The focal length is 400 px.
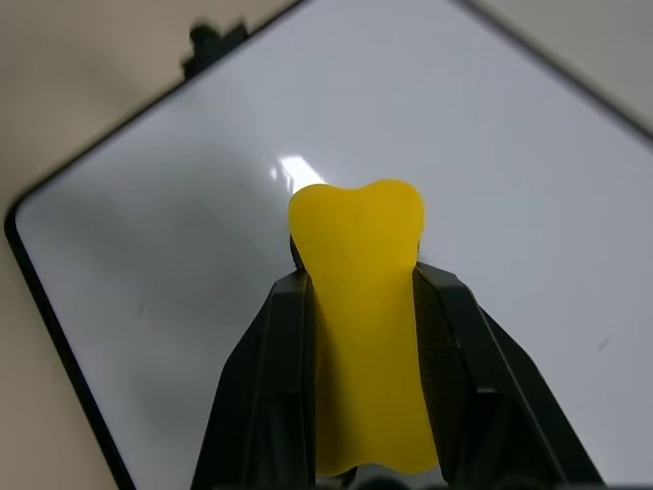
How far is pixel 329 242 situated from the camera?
0.319ft

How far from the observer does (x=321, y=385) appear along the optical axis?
0.089m

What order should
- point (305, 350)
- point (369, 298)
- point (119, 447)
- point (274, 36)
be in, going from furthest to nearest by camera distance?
point (274, 36)
point (119, 447)
point (369, 298)
point (305, 350)

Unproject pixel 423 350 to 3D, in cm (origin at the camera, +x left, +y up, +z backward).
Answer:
(-2.2, -2.3, -8.5)

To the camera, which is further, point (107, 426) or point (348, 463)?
point (107, 426)

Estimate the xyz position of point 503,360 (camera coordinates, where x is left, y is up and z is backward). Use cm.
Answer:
(-2.9, -1.9, -6.5)

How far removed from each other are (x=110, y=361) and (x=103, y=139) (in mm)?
92

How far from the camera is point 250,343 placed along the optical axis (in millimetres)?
71

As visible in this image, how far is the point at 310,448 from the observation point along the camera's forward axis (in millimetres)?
69

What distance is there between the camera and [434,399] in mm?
77

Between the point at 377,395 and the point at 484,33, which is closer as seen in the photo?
the point at 377,395

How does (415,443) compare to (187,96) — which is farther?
(187,96)

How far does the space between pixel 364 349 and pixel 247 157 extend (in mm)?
100

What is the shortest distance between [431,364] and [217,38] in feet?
0.519

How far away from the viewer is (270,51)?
0.177 m

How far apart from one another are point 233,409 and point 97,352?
10.6cm

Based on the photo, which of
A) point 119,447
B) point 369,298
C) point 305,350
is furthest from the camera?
point 119,447

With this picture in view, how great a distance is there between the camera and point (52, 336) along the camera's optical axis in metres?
0.149

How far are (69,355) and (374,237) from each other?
4.86 inches

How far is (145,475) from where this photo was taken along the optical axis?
127 mm

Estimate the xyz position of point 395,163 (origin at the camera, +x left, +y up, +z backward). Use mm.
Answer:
(-28, 31, -154)

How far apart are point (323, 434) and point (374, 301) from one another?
31 millimetres

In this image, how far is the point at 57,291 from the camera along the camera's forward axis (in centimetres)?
15.2
